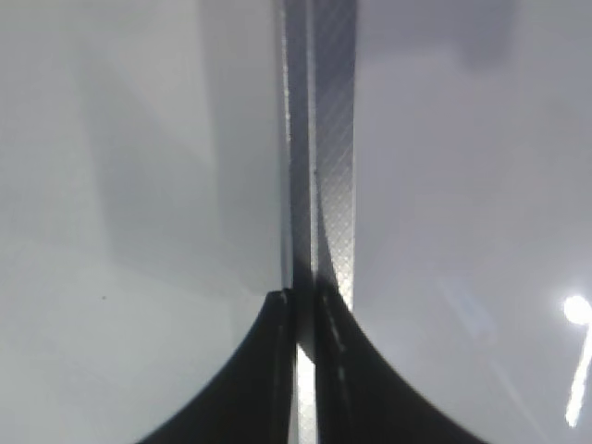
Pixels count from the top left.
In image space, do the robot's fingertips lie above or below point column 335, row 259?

Below

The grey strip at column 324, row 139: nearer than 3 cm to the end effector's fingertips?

No

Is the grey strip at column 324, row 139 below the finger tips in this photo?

No

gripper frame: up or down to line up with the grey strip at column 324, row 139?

Up

